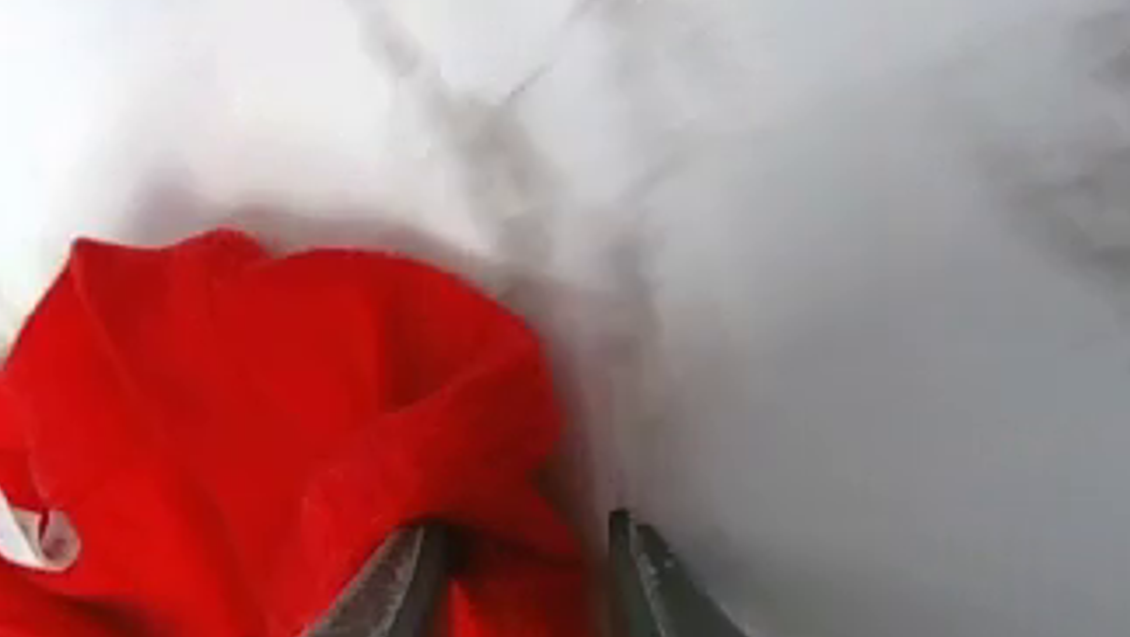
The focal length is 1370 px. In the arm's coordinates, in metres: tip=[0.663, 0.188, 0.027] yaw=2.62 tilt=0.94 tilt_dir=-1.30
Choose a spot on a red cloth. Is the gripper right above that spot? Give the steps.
Red cloth: at (229, 411)
Spot straight below the gripper: (572, 533)
Offset right in the image ≈ -0.070 m
Offset up in the image ≈ -0.001 m
Image right, in the arm's axes = (cos(yaw), sin(yaw)) = (cos(2.62), sin(2.62)) = (-0.867, 0.498)
Image up, in the arm's axes = (-sin(yaw), cos(yaw)) = (-0.498, -0.867)
Move = offset right * image right + offset up * image up = -0.070 * (-0.867, 0.498) + (-0.001) * (-0.498, -0.867) = (0.061, -0.034) m
Goal = tip + move = (0.663, 0.188) + (0.061, -0.034) = (0.724, 0.154) m
Distance to move = sqrt(0.061^2 + (-0.034)^2) = 0.070 m
Lined up (within 0.02 m)? 0.070 >= 0.02, so no
